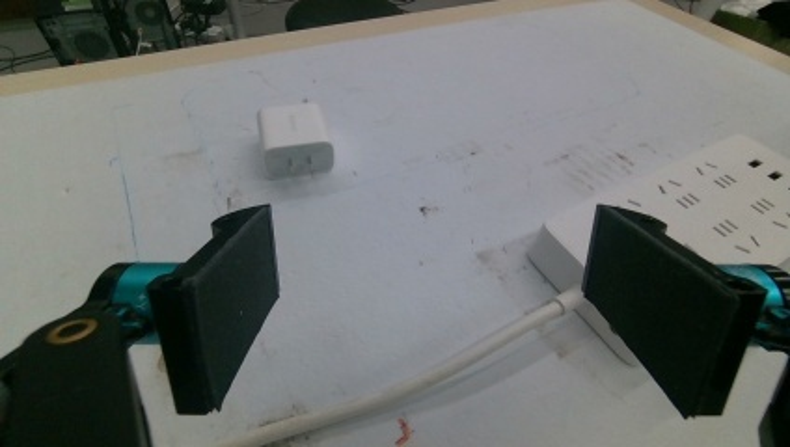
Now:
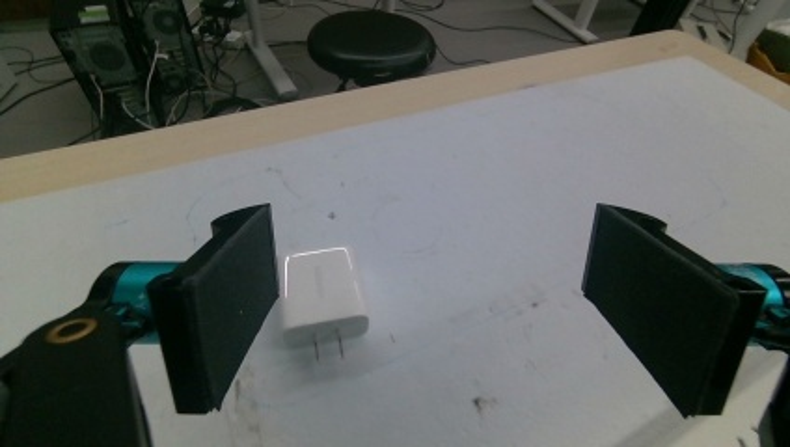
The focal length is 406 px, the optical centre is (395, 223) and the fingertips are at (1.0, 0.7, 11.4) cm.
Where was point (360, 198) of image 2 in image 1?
[329, 89]
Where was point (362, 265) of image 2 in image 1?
[330, 129]
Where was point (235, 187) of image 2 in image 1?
[222, 83]
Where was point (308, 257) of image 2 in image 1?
[283, 110]
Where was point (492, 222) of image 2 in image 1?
[440, 103]
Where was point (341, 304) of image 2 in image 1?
[312, 135]
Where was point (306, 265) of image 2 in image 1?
[282, 114]
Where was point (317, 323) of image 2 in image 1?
[292, 146]
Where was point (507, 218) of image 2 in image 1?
[453, 101]
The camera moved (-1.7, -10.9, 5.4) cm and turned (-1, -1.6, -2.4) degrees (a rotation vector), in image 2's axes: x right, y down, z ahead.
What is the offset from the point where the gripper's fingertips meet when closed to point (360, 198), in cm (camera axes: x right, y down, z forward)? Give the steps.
In image 1: (329, 89)
Lens distortion: small
Without the rotation = (329, 89) rotated by (1, 1.6, 2.4) degrees = (346, 79)
Disparity in y = 79 − 198 = -119 px
Pixels from centre = 79 − 223 = -144 px
Depth = (focal length × move down − pixels from centre × move ahead) ÷ disparity = (406 × (-10.9) − (-144) × 5.4) ÷ (-119) = (-4425.4 − (-777.6)) ÷ (-119) = -3647.8 ÷ (-119) = 30.7 cm
Right of the camera = (x − centre x) × depth ÷ focal length = (360 − 395) × 30.7 ÷ 406 = -2.6 cm
Down from the camera = (y − centre y) × depth ÷ focal length = (198 − 223) × 30.7 ÷ 406 = -1.9 cm
From the fingertips = (right, down, depth) − fingertips = (-2.6, -1.9, 30.7) − (1.0, 0.7, 11.4) = (-3.6, -2.6, 19.3) cm
Between the fingers? no
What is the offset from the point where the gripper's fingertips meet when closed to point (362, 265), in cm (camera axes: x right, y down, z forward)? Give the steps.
In image 1: (330, 129)
Lens distortion: small
Without the rotation = (330, 129) rotated by (1, 1.6, 2.4) degrees = (345, 119)
Disparity in y = 119 − 265 = -146 px
Pixels from centre = 119 − 223 = -104 px
Depth = (focal length × move down − pixels from centre × move ahead) ÷ disparity = (406 × (-10.9) − (-104) × 5.4) ÷ (-146) = (-4425.4 − (-561.6)) ÷ (-146) = -3863.8 ÷ (-146) = 26.5 cm
Right of the camera = (x − centre x) × depth ÷ focal length = (362 − 395) × 26.5 ÷ 406 = -2.2 cm
Down from the camera = (y − centre y) × depth ÷ focal length = (265 − 223) × 26.5 ÷ 406 = 2.7 cm
From the fingertips = (right, down, depth) − fingertips = (-2.2, 2.7, 26.5) − (1.0, 0.7, 11.4) = (-3.2, 2.0, 15.1) cm
Between the fingers? no
